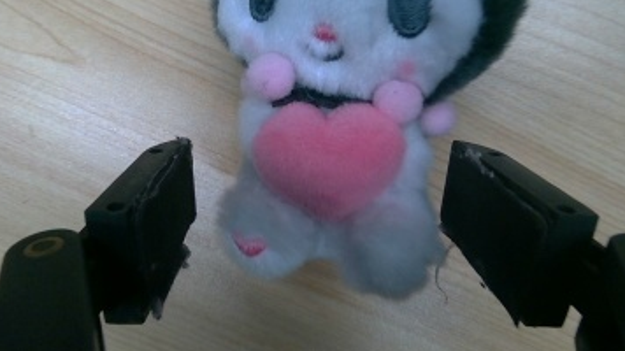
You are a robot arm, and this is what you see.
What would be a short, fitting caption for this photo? Plush toy between gripper fingers
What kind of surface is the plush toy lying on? A light wood-grain surface
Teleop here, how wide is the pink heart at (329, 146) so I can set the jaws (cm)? 2.7
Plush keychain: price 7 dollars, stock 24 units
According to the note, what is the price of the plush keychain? 7 dollars
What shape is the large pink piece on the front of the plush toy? A heart
